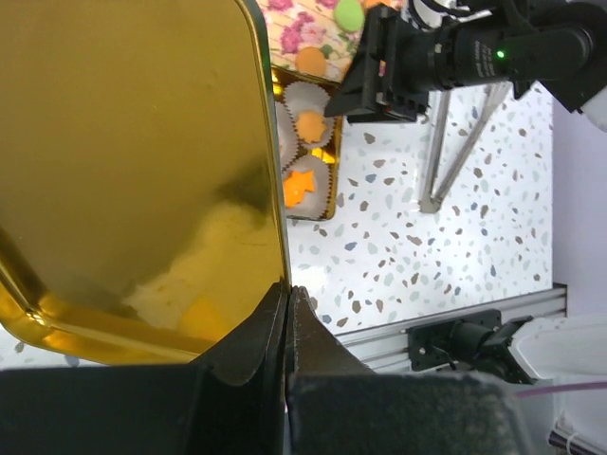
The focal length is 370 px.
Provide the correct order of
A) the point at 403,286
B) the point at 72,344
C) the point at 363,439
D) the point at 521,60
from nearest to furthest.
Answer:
the point at 363,439 → the point at 72,344 → the point at 521,60 → the point at 403,286

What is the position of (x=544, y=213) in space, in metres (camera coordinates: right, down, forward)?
(0.453, -0.032, 0.705)

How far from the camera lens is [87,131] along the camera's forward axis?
0.150 m

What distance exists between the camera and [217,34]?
10.8 centimetres

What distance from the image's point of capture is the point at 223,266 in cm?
15.4

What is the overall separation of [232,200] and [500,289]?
0.652m

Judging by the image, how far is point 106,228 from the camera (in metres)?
0.171

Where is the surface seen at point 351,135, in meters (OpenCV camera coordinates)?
(0.059, -0.134, 0.519)

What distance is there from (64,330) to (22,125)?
117 millimetres

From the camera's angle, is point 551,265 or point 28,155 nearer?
point 28,155

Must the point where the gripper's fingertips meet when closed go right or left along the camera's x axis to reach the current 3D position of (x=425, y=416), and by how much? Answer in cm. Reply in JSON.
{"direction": "right", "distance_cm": 1.8}

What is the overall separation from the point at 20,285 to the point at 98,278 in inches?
2.35

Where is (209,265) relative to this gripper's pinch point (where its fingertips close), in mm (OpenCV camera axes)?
(-35, -9, 9)

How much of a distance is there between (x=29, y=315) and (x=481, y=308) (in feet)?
2.087

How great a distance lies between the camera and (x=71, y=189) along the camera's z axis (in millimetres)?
166

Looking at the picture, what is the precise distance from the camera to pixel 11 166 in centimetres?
17.1

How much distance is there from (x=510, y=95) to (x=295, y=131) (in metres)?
0.436

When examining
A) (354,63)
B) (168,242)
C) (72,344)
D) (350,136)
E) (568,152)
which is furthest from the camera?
(568,152)

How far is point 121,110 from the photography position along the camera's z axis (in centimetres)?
14.0

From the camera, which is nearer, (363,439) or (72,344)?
(363,439)

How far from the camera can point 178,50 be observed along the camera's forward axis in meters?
0.119

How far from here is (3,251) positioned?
0.670 feet

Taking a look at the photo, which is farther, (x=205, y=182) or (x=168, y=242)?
(x=168, y=242)

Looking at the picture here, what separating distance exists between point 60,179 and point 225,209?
86 mm

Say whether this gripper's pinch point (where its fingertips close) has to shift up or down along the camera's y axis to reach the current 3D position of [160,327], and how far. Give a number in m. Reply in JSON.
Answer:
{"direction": "down", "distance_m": 0.026}

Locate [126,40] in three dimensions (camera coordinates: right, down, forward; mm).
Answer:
(-63, -65, 125)

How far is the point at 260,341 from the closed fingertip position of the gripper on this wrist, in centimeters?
6.1
